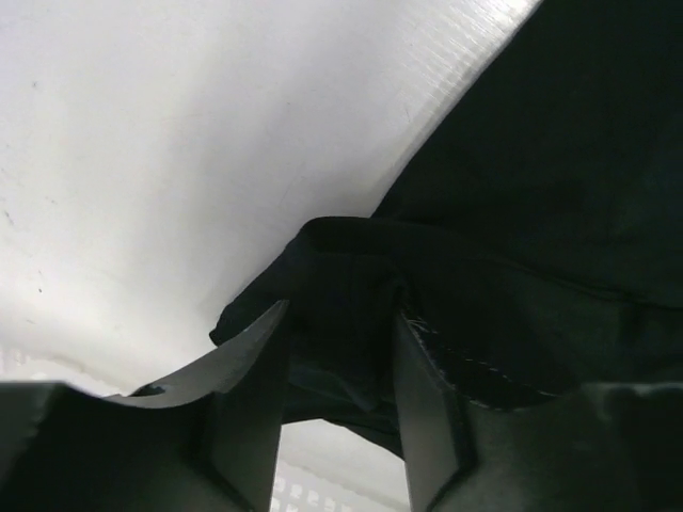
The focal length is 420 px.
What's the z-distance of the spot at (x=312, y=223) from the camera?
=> I'd say 0.162 m.
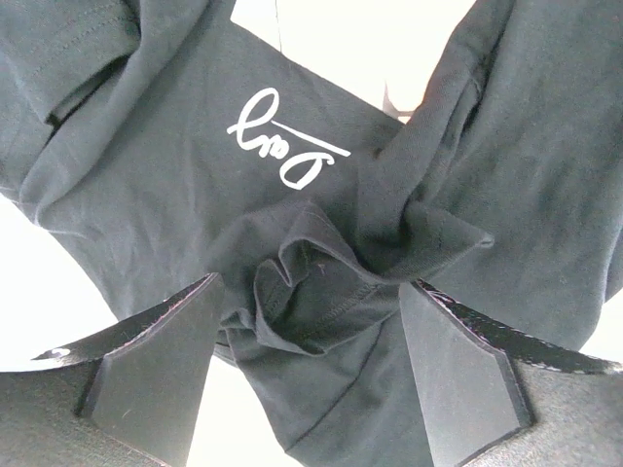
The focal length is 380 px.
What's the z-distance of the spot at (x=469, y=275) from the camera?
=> I'd say 0.174 m.
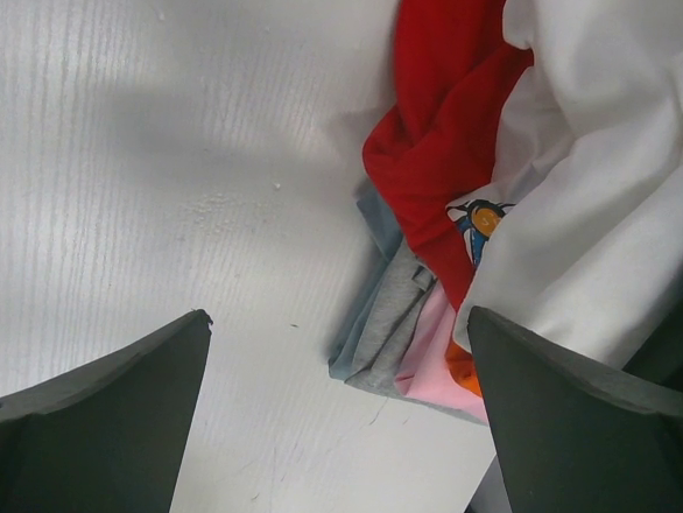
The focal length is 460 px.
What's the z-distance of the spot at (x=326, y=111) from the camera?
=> I'd say 0.224 m.
